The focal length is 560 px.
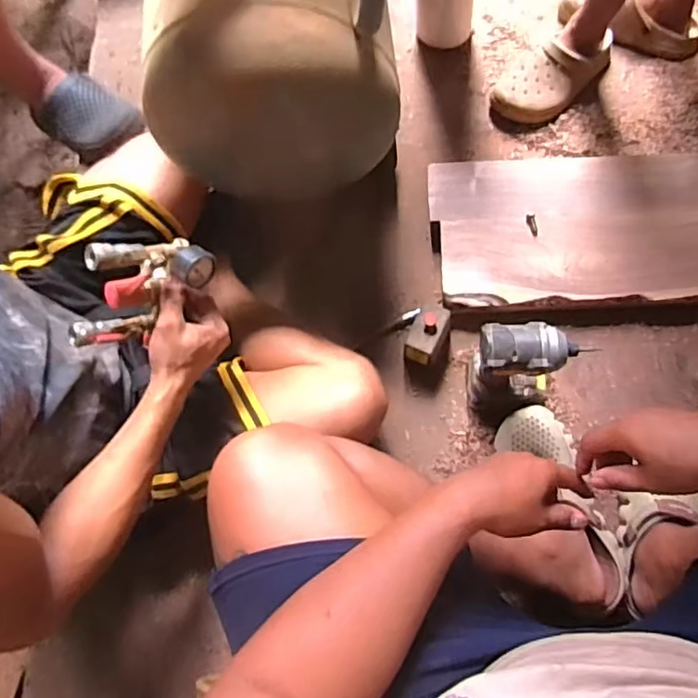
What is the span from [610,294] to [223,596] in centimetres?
68.7

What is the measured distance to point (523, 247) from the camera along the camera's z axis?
88.1cm

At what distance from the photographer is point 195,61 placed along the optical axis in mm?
588

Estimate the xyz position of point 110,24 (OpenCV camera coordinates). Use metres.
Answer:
(-0.474, -0.656, 1.149)

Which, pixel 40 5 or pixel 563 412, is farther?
pixel 40 5

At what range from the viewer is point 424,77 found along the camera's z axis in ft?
3.404

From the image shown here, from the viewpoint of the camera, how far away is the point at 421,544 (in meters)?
0.469

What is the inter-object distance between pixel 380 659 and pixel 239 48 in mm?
572

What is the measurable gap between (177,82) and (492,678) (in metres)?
0.620

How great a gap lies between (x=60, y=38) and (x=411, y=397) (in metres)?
1.211

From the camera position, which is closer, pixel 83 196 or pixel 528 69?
pixel 83 196

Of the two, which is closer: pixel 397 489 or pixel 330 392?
pixel 397 489

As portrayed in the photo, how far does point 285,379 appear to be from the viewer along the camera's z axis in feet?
2.512

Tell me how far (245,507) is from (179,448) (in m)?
0.235

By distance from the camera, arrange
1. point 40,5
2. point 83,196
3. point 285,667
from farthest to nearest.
point 40,5 > point 83,196 > point 285,667

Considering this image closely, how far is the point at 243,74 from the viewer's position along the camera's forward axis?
581mm

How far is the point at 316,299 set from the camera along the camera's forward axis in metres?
0.957

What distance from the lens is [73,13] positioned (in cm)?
137.9

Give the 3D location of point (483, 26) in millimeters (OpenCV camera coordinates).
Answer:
(273, -657, 1069)

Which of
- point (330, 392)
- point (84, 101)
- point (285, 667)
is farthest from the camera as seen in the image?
point (84, 101)

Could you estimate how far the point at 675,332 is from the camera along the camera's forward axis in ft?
2.838

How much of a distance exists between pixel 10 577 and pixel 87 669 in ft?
1.265

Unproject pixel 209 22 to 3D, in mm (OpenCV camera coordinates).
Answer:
(-142, -339, 578)
